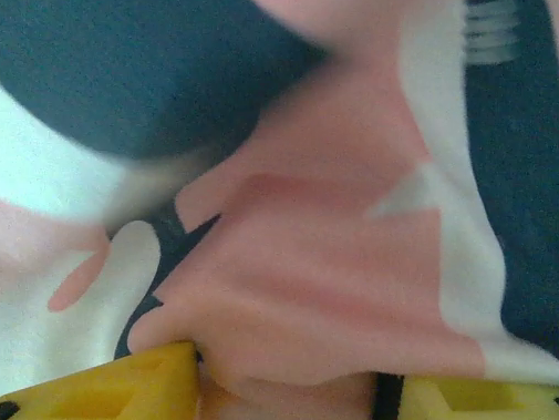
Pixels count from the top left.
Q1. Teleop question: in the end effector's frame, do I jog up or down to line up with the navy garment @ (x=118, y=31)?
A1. up

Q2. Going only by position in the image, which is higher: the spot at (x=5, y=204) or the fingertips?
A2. The spot at (x=5, y=204).

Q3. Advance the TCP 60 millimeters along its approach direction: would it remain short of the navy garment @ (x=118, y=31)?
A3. No.

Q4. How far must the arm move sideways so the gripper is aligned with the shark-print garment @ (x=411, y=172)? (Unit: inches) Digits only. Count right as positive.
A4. 0.9

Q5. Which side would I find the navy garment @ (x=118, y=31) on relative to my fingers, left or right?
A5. left

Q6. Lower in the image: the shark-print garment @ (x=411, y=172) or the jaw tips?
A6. The jaw tips.

